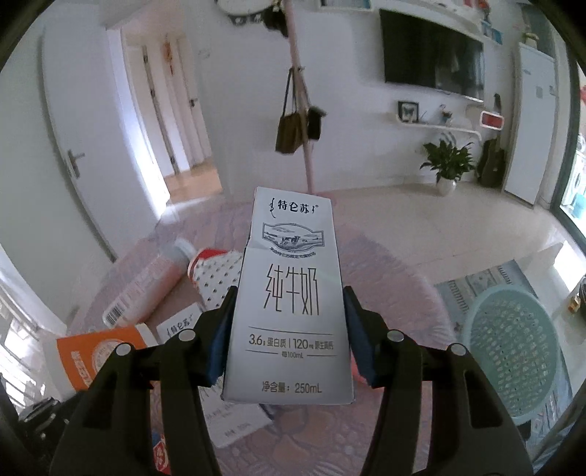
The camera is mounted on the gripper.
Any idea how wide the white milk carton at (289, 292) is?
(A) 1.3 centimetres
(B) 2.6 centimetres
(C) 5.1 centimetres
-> C
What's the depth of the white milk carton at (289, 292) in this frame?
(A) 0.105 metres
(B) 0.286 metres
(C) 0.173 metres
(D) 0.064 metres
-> A
